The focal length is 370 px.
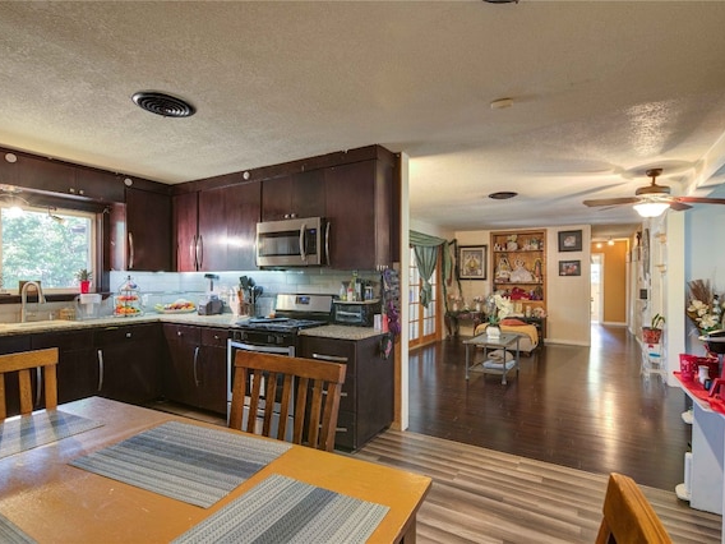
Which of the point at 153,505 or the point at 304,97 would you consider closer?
the point at 153,505

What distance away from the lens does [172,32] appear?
1.56 metres

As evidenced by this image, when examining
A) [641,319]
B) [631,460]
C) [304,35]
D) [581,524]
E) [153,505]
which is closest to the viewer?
[153,505]

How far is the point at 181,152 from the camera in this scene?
3.10 m

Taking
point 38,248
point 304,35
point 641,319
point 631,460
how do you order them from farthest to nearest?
point 641,319
point 38,248
point 631,460
point 304,35

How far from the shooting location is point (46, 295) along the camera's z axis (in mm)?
3478

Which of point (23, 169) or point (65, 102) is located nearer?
point (65, 102)

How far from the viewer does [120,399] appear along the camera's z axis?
3416mm

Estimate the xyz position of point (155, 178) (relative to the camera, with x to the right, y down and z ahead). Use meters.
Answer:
(-2.19, -1.00, 3.98)

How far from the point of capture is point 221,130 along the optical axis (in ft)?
8.63

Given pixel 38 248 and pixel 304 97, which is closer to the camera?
pixel 304 97

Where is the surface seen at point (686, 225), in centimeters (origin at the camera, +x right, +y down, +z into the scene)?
(381, -55, 428)

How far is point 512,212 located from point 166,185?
4944mm

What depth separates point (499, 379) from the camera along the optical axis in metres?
4.66

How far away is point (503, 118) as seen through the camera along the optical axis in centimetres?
238

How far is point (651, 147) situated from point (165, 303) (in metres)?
4.99

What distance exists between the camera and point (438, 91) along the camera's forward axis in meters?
2.02

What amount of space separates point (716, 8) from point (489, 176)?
2.43m

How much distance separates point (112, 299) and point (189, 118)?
8.10 feet

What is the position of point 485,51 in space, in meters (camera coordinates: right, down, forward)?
(0.55, -0.99, 1.65)

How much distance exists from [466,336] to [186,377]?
19.7 ft

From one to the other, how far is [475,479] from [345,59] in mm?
2540

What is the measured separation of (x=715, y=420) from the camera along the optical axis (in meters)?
1.95
